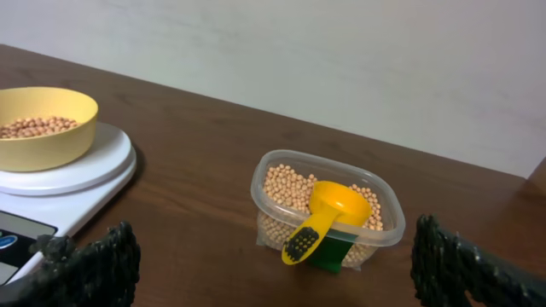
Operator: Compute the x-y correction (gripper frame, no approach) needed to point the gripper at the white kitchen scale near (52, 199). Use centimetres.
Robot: 21.8 cm left and 8.5 cm down.
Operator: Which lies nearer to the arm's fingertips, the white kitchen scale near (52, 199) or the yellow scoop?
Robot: The yellow scoop.
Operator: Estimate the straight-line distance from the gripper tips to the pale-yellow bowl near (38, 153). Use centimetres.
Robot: 26.6 cm.
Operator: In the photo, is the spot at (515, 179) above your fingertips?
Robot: Yes.
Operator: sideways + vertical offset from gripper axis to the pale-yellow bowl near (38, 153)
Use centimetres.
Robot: 21.4 cm left and 3.4 cm down.
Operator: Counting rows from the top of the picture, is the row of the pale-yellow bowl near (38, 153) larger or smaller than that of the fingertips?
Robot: Smaller.
